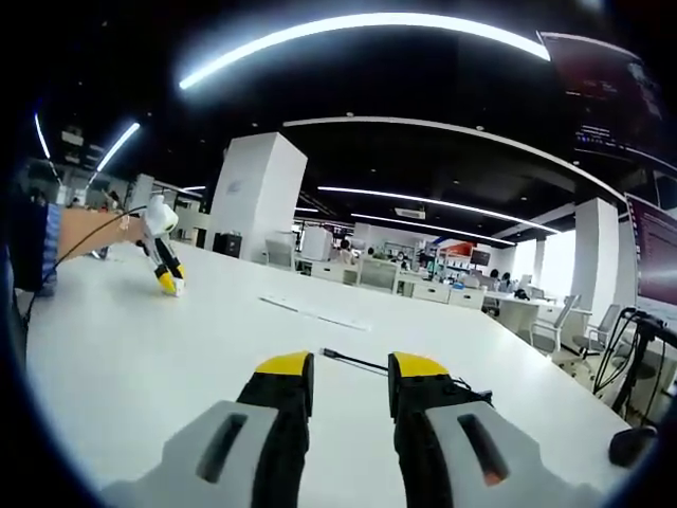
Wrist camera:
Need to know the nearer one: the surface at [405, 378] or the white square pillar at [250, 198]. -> surface at [405, 378]
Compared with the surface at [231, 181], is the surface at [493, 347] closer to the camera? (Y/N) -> Y.
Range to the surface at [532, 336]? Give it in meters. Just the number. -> 1.59
